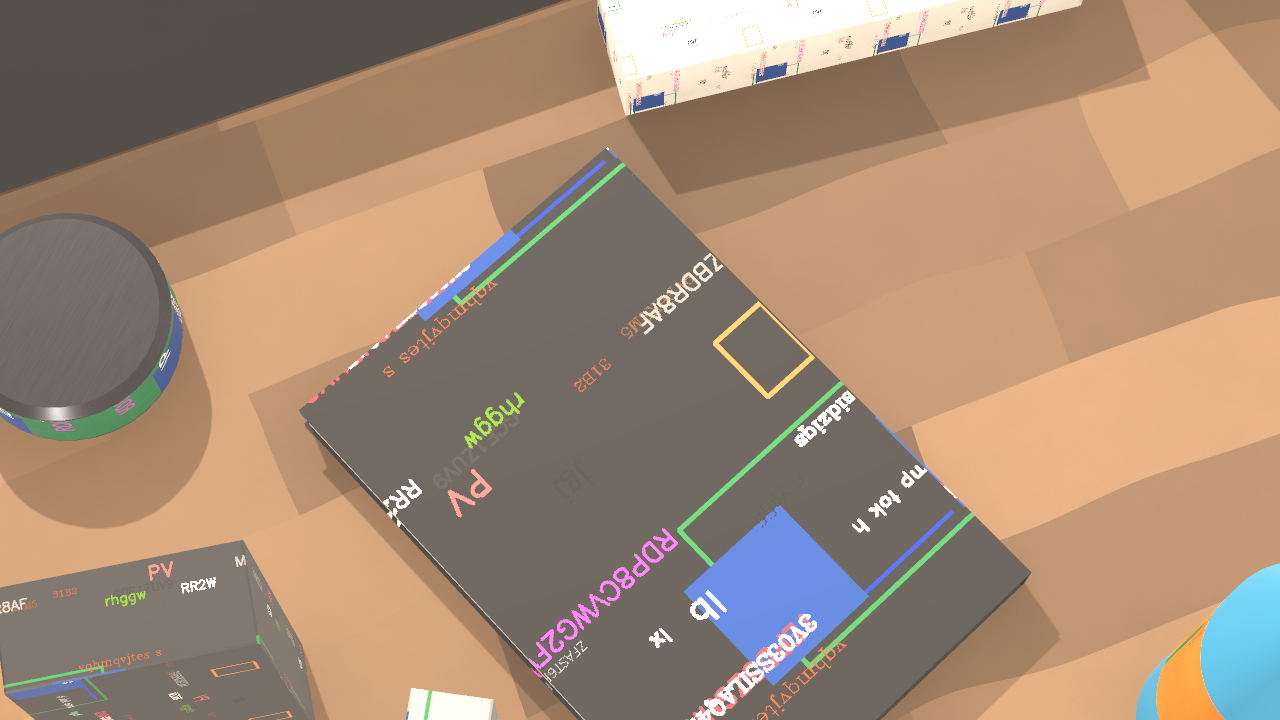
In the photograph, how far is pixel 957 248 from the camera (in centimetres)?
104.6

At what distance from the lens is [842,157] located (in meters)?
1.06

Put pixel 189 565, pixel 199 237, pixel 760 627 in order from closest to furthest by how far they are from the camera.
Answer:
pixel 189 565 < pixel 760 627 < pixel 199 237

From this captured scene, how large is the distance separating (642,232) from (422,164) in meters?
0.10

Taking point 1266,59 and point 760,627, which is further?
point 1266,59

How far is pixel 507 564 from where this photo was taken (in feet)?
3.23

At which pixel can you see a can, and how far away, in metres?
(82, 327), 0.996 metres

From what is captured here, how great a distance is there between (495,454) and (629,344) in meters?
0.07

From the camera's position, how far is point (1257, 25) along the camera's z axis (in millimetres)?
1078

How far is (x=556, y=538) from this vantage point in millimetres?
988

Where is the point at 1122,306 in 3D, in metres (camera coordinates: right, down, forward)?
(0.193, -0.021, 1.039)

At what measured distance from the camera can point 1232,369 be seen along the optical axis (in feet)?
3.38

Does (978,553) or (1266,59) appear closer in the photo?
(978,553)

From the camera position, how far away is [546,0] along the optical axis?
1.38 meters

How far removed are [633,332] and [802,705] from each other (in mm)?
160

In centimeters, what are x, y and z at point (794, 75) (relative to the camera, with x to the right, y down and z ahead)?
(6.4, -11.7, 106.9)

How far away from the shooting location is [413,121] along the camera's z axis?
106.1cm

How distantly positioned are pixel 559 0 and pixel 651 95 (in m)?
0.35
